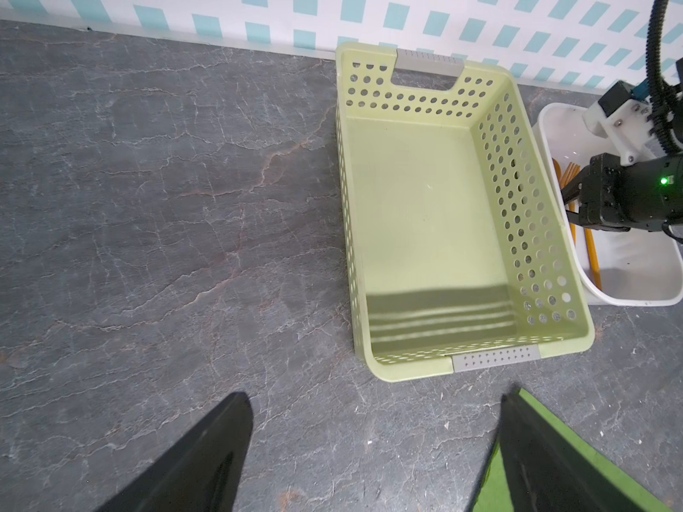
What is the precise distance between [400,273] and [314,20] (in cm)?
33.1

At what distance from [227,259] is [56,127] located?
0.20 meters

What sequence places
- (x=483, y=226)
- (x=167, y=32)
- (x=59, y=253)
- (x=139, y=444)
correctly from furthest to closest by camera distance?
(x=167, y=32) → (x=483, y=226) → (x=59, y=253) → (x=139, y=444)

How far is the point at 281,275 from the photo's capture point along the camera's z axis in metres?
0.29

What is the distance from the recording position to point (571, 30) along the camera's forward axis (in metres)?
0.40

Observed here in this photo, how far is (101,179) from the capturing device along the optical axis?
29.3 cm

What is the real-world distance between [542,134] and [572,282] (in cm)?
17.7

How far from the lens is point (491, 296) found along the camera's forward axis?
0.31 metres

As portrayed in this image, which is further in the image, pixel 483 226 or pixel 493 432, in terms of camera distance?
pixel 483 226

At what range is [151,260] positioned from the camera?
0.28 metres

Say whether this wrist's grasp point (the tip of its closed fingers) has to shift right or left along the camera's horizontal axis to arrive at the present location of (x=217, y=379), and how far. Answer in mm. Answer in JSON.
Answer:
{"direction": "left", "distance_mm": 113}

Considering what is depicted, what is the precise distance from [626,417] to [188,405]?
0.46 m

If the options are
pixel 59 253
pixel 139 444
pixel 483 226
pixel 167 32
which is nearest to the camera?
pixel 139 444

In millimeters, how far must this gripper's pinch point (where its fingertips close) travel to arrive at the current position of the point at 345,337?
189

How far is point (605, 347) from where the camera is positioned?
12.61 inches

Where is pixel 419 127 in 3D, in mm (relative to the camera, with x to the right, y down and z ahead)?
(104, -159, 363)

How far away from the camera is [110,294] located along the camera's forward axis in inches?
10.53

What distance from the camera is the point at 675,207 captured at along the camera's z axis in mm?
219

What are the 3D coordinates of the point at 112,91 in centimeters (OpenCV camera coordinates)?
(-23.4, -15.9, 32.1)

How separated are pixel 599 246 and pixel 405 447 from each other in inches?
14.21

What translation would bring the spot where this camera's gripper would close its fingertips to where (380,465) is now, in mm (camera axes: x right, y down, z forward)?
(26, 125, 161)

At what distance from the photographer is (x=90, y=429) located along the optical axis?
240 millimetres

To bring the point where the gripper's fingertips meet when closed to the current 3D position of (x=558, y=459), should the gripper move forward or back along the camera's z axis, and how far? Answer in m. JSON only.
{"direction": "back", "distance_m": 0.033}

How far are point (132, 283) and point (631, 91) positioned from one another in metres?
0.52

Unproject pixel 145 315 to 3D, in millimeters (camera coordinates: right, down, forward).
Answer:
(-164, 47, 266)

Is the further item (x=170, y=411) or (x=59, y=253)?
(x=59, y=253)

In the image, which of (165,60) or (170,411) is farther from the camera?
(165,60)
